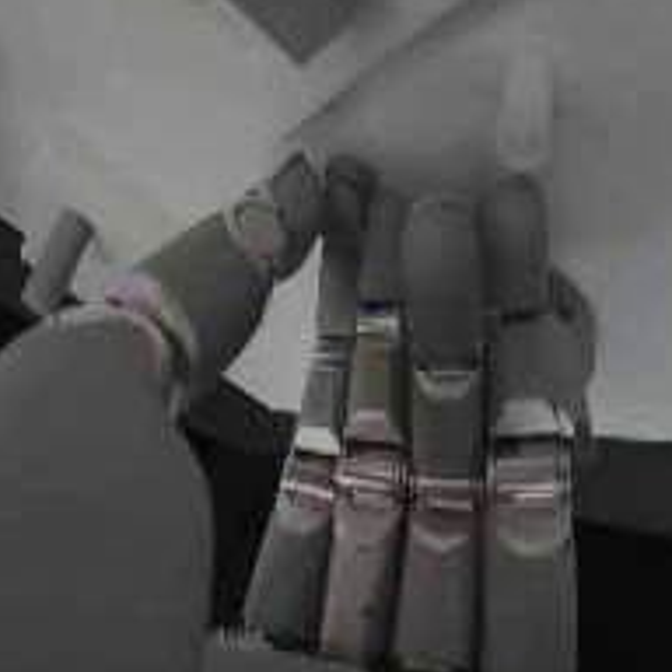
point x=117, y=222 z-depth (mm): 169
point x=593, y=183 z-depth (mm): 99
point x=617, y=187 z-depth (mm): 97
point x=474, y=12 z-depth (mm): 79
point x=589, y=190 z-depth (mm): 101
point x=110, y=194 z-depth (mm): 157
